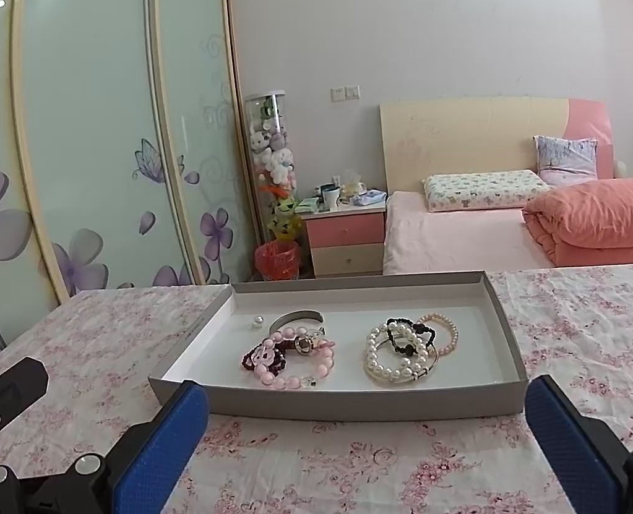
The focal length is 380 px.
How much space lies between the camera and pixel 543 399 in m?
0.085

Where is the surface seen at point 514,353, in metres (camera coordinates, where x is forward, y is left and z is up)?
(0.275, -0.160, -0.079)

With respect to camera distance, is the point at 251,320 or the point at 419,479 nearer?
the point at 419,479

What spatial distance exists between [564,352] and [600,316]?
8.7 centimetres

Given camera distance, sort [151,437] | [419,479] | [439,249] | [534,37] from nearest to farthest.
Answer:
1. [151,437]
2. [419,479]
3. [439,249]
4. [534,37]

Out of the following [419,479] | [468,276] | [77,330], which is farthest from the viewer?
[77,330]

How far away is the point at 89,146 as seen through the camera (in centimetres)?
113.9

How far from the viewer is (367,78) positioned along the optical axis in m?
2.094

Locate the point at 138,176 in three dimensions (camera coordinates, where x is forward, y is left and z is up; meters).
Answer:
(1.422, 0.732, 0.328)

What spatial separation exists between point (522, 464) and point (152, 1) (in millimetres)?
1942

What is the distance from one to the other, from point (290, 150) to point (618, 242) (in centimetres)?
190.5

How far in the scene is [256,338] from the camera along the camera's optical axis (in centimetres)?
41.9

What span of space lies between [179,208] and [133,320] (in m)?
1.236

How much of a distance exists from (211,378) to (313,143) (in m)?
2.110

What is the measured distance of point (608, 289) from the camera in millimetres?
375

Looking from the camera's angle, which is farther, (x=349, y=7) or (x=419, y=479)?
(x=349, y=7)

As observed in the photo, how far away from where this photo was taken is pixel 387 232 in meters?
1.730

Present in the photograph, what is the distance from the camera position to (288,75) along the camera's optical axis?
85.72 inches

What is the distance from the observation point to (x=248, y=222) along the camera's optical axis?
2401mm

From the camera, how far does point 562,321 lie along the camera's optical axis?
33.7cm

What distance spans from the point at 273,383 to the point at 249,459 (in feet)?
0.279

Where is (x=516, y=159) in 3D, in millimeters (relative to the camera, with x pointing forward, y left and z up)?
(1980, -1163, 590)

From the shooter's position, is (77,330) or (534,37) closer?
(77,330)
